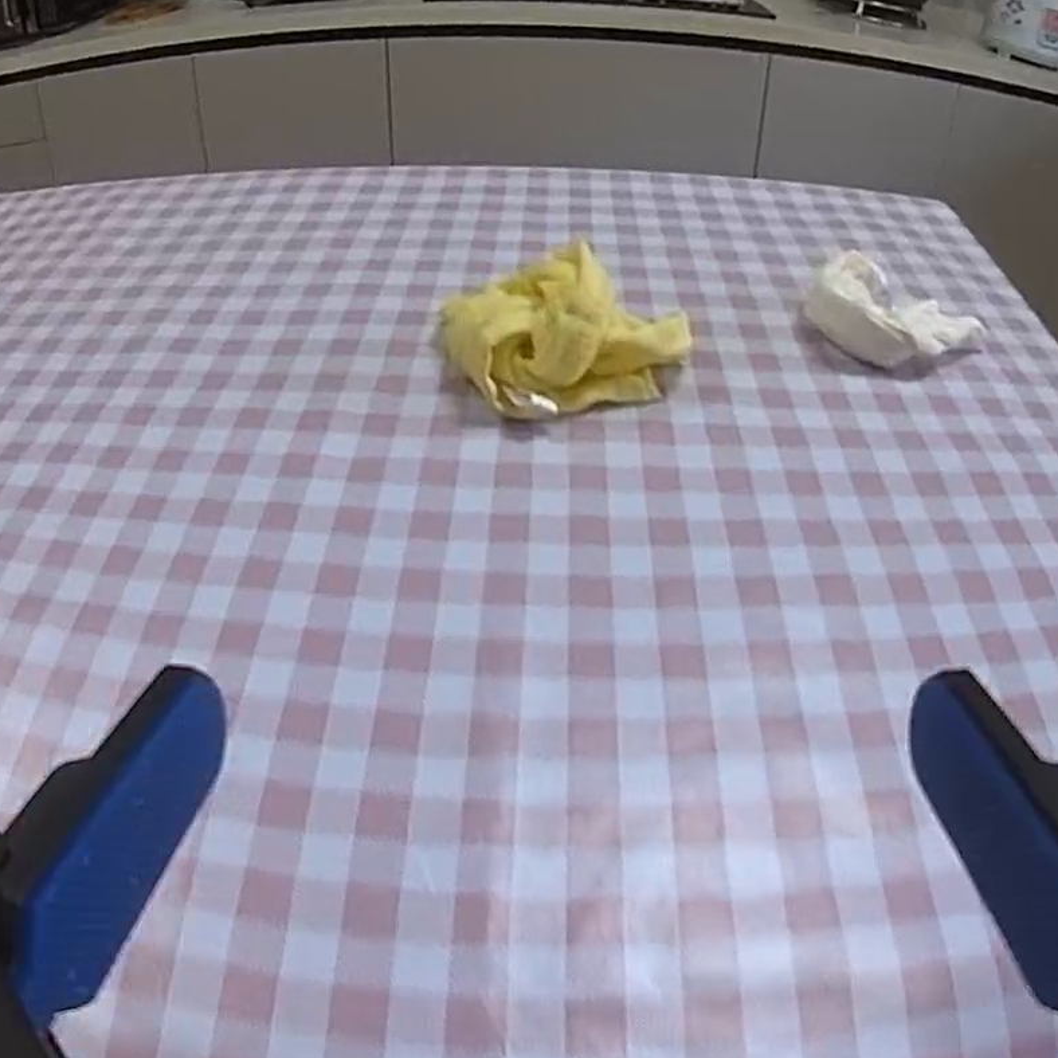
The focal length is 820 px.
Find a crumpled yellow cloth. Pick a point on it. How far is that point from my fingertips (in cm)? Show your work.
Where the fingertips would meet: at (556, 653), depth: about 13.1 cm
Crumpled yellow cloth: at (564, 348), depth: about 32.9 cm
Ahead = object depth - fingertip depth = 32.9 - 13.1 = 19.8 cm
Right of the fingertips: about 0.3 cm
Down from the fingertips: about -7.2 cm
Total distance = sqrt(ahead^2 + right^2 + down^2) = sqrt(19.8^2 + 0.3^2 + (-7.2)^2) = 21.1 cm
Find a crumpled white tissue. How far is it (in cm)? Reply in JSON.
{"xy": [884, 322], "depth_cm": 37.2}
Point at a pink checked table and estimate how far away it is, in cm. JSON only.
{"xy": [447, 667], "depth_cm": 25.1}
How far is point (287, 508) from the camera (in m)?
0.303
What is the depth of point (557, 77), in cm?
151.4
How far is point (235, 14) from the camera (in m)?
1.505
